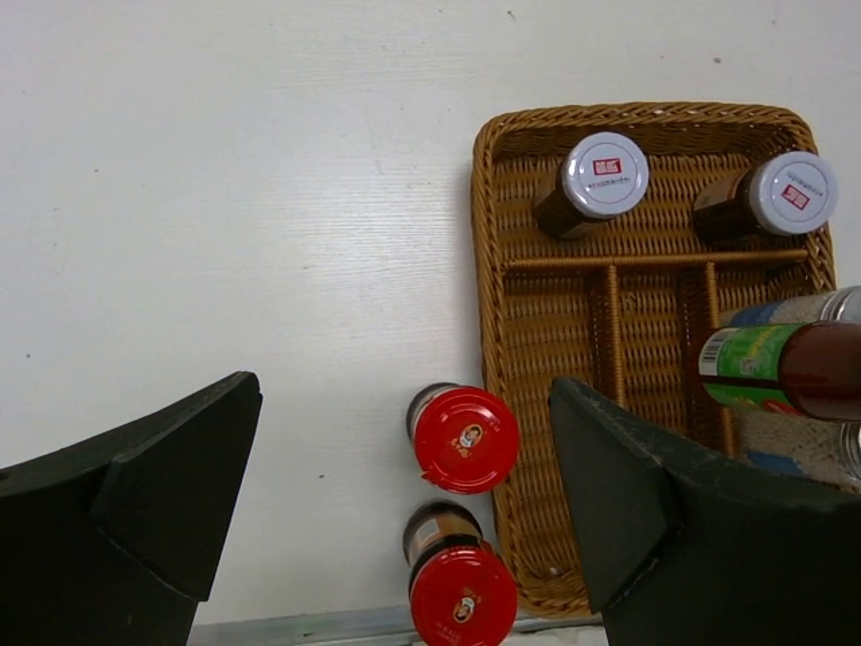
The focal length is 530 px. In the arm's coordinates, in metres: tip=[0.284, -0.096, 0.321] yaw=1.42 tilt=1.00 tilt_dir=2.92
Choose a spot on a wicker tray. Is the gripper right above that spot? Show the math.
Wicker tray: pixel (606, 308)
Where the gripper would land: (378, 389)
Error right in the picture ≈ 0.185 m
Error up in the picture ≈ 0.066 m
Picture right, in the arm's axes = (cos(yaw), sin(yaw)) = (cos(1.42), sin(1.42)) = (0.150, 0.989)
Picture up, in the arm's axes = (-sin(yaw), cos(yaw)) = (-0.989, 0.150)
Move = error right * picture right + error up * picture up = 0.185 * (0.150, 0.989) + 0.066 * (-0.989, 0.150) = (-0.038, 0.193) m
Target = tip + move = (0.284, -0.096) + (-0.038, 0.193) = (0.246, 0.097) m
Length of the move = sqrt((-0.038)^2 + 0.193^2) = 0.197 m
Lined up (within 0.02 m)? 0.197 >= 0.02, so no
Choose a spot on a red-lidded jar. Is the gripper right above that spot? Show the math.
Red-lidded jar: pixel (462, 586)
Where the gripper would land: (378, 389)
Error right in the picture ≈ 0.048 m
Error up in the picture ≈ -0.119 m
Picture right, in the arm's axes = (cos(yaw), sin(yaw)) = (cos(1.42), sin(1.42)) = (0.150, 0.989)
Picture up, in the arm's axes = (-sin(yaw), cos(yaw)) = (-0.989, 0.150)
Move = error right * picture right + error up * picture up = 0.048 * (0.150, 0.989) + (-0.119) * (-0.989, 0.150) = (0.125, 0.030) m
Target = tip + move = (0.284, -0.096) + (0.125, 0.030) = (0.409, -0.066) m
Length of the move = sqrt(0.125^2 + 0.030^2) = 0.129 m
Lined up (within 0.02 m)? 0.129 >= 0.02, so no
